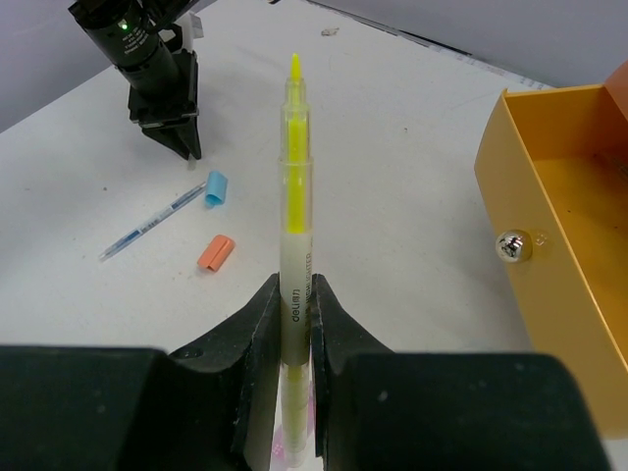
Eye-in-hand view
(1) Is pixel (369,248) nearer the camera than pixel (477,77), or is it the reverse?
Solution: Between pixel (369,248) and pixel (477,77), the one more in the foreground is pixel (369,248).
(2) How far is pixel (255,422) from where the picture was taken, in millimeters?
Solution: From the lens, pixel (255,422) is about 74 mm away.
(3) Verify: pixel (519,49) has smaller depth from the camera than pixel (255,51).
Solution: Yes
(4) What's the z-distance of pixel (389,336) from the camera, in millimeters?
Solution: From where the picture was taken, pixel (389,336) is about 368 mm away.
(5) I'd like the distance from the camera to pixel (392,91). Use millimeters.
Solution: Seen from the camera, pixel (392,91) lies at a depth of 551 mm.
